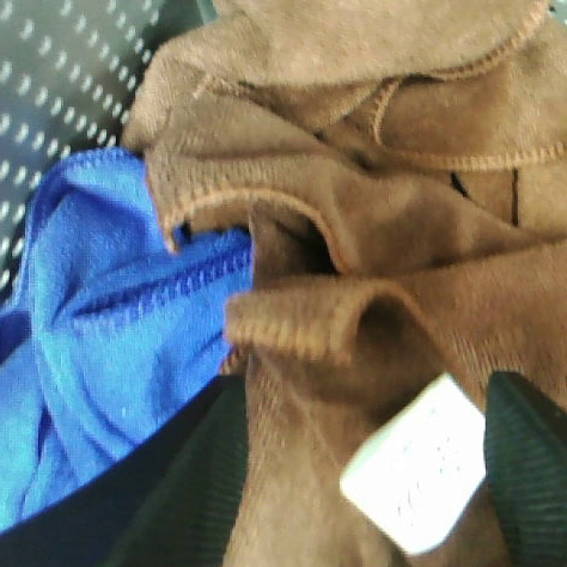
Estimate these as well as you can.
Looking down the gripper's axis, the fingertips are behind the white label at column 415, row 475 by 1.3 centimeters.
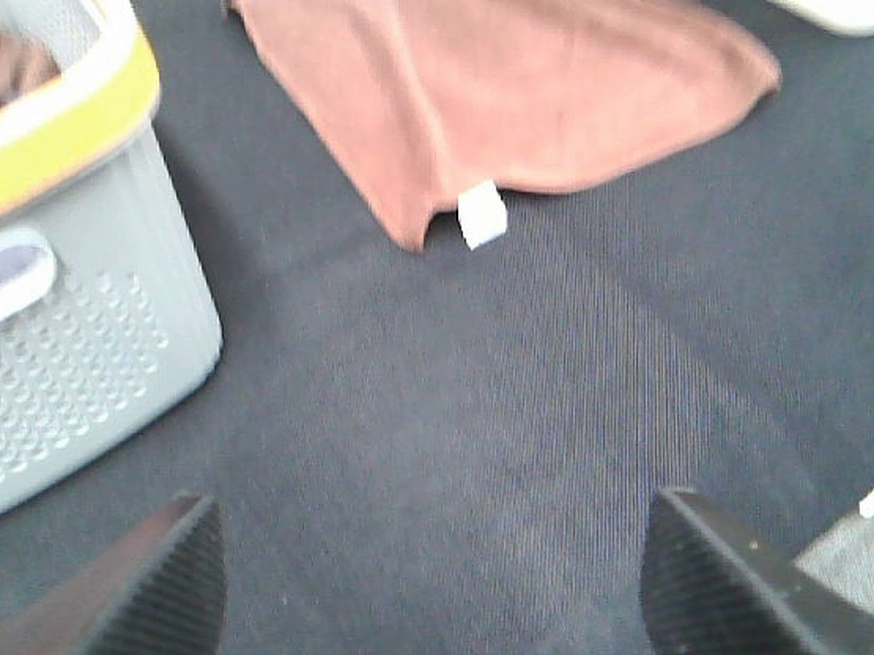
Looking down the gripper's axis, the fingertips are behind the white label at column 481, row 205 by 38.2 centimeters.
